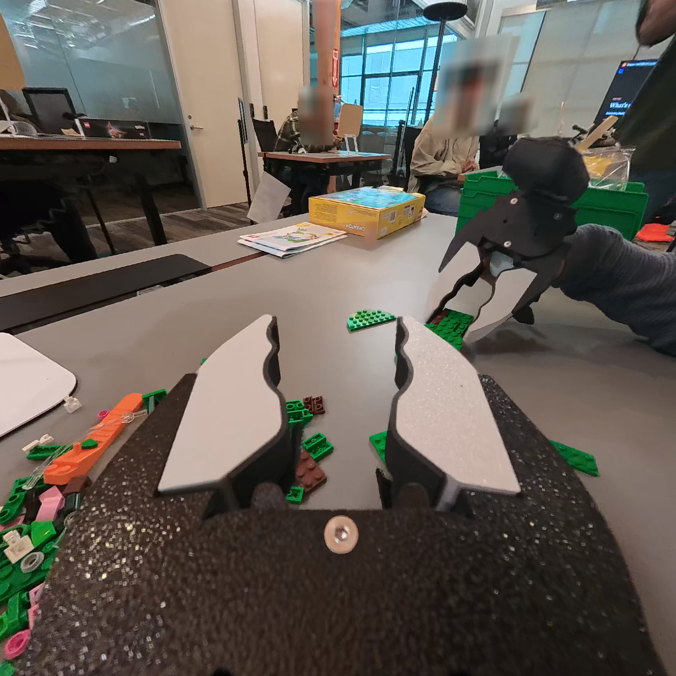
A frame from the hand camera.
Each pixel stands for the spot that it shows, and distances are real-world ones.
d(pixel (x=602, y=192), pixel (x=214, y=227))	136.0 inches
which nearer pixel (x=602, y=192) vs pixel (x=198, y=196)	pixel (x=602, y=192)
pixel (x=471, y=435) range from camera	2.8 inches
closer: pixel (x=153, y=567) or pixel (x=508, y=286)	pixel (x=153, y=567)
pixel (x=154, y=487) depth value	2.4 inches
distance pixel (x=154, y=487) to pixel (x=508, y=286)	11.7 inches
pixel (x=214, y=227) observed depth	126.2 inches
